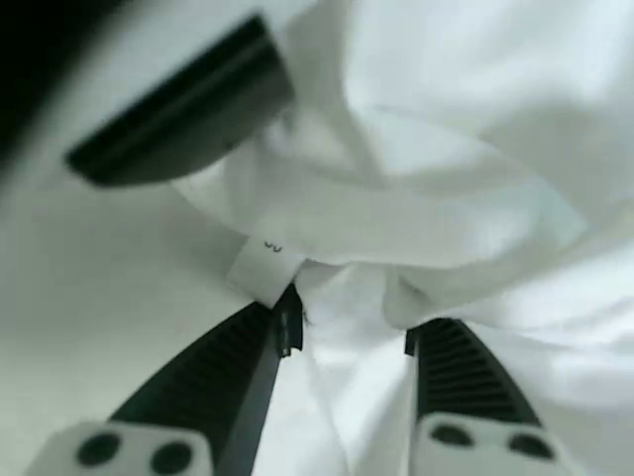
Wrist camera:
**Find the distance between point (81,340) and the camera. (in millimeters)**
113 mm

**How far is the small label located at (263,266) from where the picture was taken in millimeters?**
137 mm

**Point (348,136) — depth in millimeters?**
123 mm

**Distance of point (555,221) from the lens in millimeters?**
128 mm

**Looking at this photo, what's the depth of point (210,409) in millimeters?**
102 mm

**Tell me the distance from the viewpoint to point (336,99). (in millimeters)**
120 mm

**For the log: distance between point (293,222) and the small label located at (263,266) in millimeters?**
17 mm

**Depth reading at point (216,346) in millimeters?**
123 mm

